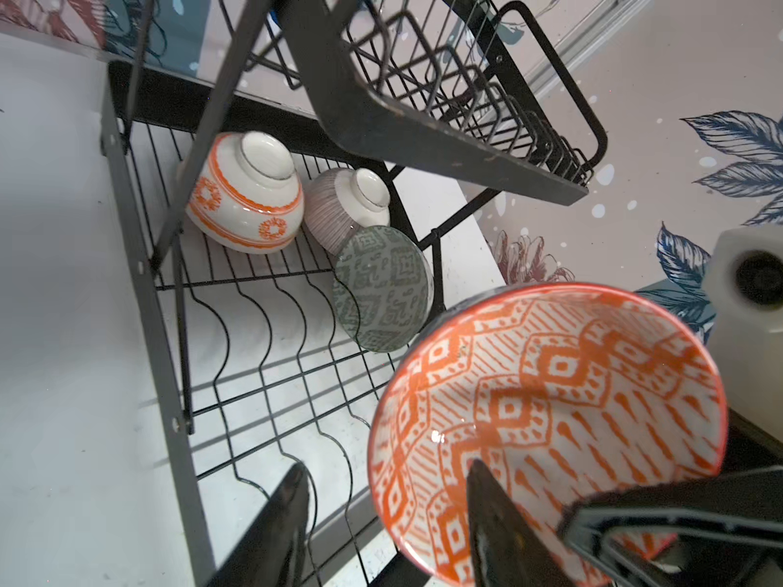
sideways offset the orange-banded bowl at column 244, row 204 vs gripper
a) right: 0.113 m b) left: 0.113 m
b

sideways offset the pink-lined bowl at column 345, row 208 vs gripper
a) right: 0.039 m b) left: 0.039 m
b

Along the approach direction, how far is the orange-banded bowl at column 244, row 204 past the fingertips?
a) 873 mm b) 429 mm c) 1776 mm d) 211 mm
d

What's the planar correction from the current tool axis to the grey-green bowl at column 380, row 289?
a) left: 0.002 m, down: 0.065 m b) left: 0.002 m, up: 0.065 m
a

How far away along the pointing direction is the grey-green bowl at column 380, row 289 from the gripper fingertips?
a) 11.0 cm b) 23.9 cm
b

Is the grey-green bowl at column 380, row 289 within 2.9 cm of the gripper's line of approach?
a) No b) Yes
a

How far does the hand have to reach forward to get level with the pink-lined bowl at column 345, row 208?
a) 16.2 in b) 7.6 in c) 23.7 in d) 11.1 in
d

